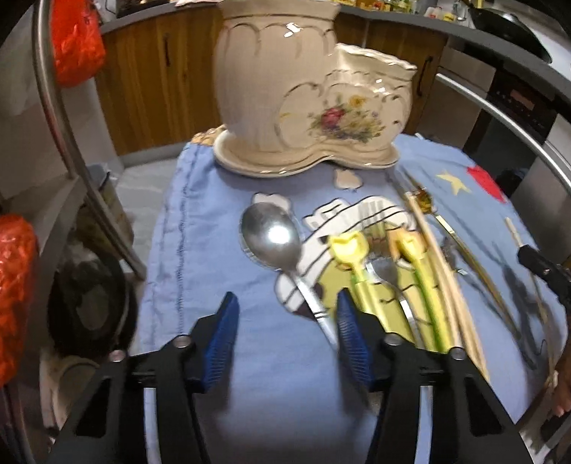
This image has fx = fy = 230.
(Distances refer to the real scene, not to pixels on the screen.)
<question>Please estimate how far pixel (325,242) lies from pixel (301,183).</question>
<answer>Estimated: 6.3 centimeters.</answer>
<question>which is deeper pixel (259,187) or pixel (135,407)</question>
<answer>Probably pixel (259,187).</answer>
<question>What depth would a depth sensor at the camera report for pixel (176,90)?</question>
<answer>Looks like 77.8 centimeters.</answer>
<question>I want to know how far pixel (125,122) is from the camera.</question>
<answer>Around 80.7 centimeters.</answer>
